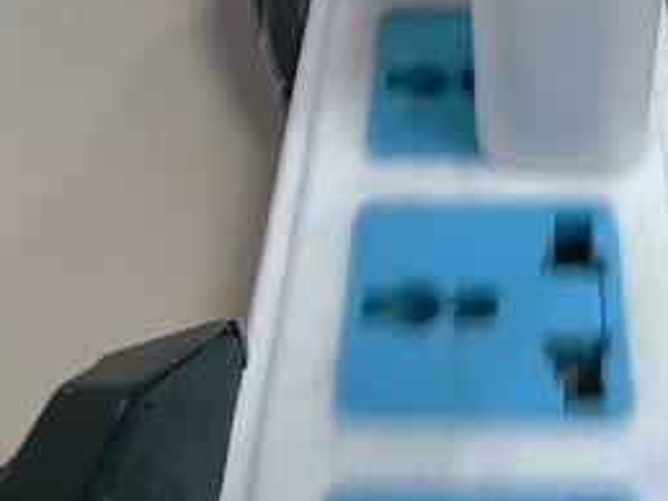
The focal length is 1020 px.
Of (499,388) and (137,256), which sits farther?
(137,256)

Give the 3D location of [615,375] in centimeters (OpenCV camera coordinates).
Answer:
(3.2, 1.4, 11.3)

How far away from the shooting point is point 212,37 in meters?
0.225

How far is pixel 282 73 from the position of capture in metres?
0.181

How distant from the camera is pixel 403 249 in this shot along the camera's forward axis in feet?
0.427

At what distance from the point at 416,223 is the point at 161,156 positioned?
8.3cm

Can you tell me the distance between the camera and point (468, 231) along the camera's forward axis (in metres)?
0.130

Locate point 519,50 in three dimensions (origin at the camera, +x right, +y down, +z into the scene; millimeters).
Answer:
(23, -25, 126)

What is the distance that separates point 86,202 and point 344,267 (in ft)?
0.262

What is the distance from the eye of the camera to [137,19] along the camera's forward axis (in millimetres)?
231

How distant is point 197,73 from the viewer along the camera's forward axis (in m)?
0.216

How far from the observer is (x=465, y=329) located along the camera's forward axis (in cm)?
12.2

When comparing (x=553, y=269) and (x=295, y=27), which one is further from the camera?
(x=295, y=27)

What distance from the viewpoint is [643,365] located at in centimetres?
11.4

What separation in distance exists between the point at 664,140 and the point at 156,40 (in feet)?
0.409

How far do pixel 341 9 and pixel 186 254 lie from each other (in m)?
0.050

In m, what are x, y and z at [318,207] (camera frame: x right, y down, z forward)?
(-0.002, -0.006, 0.138)

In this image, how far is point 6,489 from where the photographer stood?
0.072 m

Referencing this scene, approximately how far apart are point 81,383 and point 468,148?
0.073 metres
